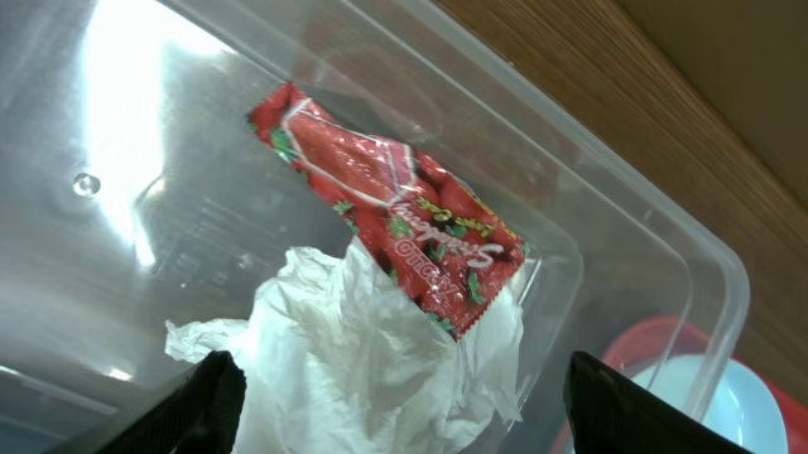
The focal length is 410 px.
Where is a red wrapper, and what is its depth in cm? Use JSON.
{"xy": [436, 238], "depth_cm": 18.6}
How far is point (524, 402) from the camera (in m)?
0.241
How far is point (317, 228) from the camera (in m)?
0.198
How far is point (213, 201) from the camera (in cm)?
18.3
